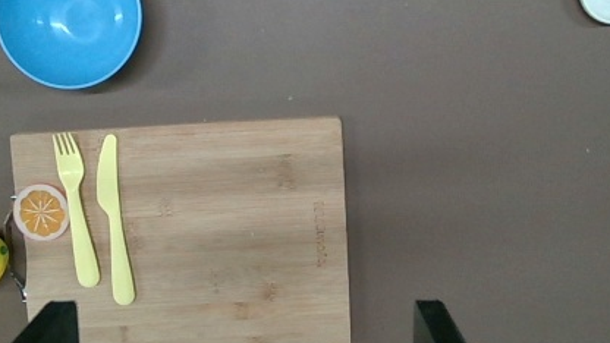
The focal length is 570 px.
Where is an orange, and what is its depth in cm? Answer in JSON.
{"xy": [38, 213], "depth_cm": 56.1}
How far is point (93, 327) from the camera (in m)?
0.575
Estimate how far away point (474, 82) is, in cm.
57.0
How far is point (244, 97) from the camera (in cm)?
57.0
